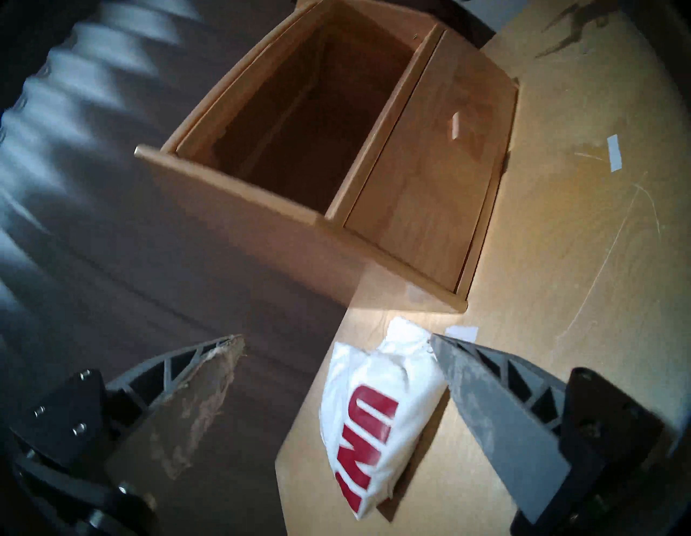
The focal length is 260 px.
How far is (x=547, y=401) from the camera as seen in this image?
0.193 ft

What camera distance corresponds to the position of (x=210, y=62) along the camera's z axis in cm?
112.2

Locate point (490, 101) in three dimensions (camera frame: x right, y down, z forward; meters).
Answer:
(0.211, -0.233, 0.332)

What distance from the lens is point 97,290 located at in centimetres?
88.8

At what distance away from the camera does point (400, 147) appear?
0.883 ft

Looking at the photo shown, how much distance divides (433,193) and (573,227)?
0.135 m

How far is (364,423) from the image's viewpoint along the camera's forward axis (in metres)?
0.238

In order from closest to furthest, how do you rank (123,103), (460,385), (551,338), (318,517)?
(460,385) < (551,338) < (318,517) < (123,103)

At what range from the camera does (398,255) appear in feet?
0.834

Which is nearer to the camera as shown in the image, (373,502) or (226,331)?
(373,502)

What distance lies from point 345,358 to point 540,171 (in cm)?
31.6

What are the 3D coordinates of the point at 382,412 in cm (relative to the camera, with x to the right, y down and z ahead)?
(3.8, 13.4, 23.3)

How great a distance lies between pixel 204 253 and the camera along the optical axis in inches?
41.07

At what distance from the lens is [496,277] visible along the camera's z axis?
0.816 ft

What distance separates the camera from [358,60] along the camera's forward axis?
0.446 m

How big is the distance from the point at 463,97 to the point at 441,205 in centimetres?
16.8

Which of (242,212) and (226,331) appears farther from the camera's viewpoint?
(226,331)

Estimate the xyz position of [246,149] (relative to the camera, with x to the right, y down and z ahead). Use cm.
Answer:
(-14.5, -17.9, 38.7)

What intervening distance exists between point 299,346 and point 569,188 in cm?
104.2

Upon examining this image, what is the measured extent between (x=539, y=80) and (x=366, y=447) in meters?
0.527

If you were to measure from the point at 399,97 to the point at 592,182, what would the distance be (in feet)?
0.699

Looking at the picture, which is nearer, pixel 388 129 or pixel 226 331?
pixel 388 129

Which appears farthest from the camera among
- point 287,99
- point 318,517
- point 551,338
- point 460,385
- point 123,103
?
point 123,103
